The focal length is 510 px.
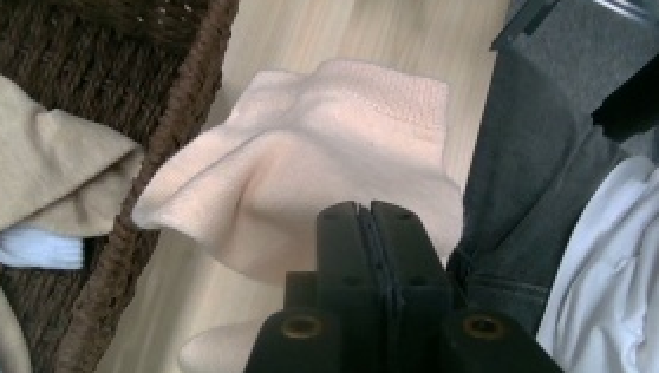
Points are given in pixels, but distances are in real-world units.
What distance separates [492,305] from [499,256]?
4.3 cm

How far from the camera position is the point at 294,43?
12.78 inches

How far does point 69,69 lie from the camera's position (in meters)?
0.276

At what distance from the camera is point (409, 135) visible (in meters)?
0.165

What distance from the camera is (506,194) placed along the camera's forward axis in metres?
0.431

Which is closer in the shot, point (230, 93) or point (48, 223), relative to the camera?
point (48, 223)

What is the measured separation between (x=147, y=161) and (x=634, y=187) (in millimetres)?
411

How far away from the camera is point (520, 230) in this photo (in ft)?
1.411

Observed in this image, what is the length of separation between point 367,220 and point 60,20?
248 millimetres

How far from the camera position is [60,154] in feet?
0.789

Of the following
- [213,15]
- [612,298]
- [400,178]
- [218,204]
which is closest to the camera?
[218,204]

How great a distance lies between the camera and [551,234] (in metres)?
0.425

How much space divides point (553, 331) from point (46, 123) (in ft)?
1.212

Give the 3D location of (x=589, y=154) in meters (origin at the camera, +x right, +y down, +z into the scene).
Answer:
(0.222, -0.027, 0.446)

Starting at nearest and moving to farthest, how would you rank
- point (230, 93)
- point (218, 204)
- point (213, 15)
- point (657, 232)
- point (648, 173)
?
1. point (218, 204)
2. point (213, 15)
3. point (230, 93)
4. point (657, 232)
5. point (648, 173)

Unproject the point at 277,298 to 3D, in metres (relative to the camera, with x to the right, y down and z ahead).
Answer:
(-0.029, 0.063, 0.285)

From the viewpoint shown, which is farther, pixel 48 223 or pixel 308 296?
pixel 48 223

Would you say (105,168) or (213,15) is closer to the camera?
(213,15)

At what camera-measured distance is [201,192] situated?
0.134 metres

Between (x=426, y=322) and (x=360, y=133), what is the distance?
0.092 m

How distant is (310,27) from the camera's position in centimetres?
33.1

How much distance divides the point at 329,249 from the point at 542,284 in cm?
36.7

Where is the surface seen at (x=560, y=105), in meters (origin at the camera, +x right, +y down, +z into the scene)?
(0.200, -0.070, 0.454)
